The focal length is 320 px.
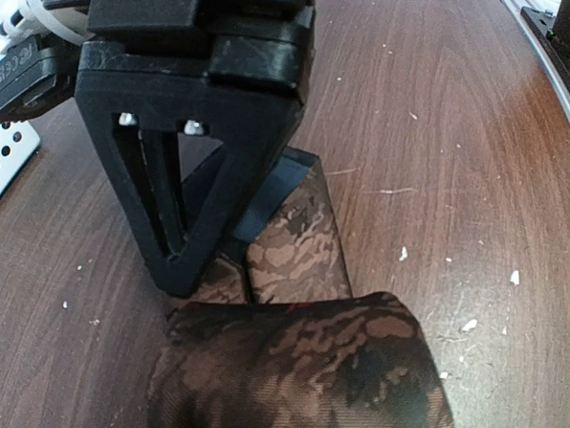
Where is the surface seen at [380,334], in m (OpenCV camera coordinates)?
(0.020, 0.025, 0.063)

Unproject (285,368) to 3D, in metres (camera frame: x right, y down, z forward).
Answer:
(0.000, 0.032, 0.061)

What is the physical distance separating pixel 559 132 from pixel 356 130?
142 millimetres

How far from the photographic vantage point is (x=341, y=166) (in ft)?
0.521

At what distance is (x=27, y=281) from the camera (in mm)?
147

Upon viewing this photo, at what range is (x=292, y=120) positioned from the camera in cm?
7.5

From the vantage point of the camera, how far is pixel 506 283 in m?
0.113

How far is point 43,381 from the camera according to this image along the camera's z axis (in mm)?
114

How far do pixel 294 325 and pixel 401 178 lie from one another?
106mm

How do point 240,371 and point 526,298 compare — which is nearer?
point 240,371

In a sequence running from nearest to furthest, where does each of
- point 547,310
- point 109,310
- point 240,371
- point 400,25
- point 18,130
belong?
point 240,371
point 547,310
point 109,310
point 18,130
point 400,25

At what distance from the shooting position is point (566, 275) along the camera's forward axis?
109 mm

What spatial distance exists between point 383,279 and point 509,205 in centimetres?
7.8

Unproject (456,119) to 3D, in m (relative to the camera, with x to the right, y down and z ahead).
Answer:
(0.102, -0.057, 0.169)

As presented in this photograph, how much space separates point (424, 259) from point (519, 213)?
0.200 ft

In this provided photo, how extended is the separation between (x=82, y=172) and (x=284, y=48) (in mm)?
186

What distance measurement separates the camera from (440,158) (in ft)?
0.505

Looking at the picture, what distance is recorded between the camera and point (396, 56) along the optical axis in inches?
8.33

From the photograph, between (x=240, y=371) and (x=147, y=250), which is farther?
(x=147, y=250)

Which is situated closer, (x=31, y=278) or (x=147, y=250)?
(x=147, y=250)

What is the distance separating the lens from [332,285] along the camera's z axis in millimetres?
111

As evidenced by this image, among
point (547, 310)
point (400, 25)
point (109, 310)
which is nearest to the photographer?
point (547, 310)

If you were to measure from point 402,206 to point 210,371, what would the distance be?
0.111m
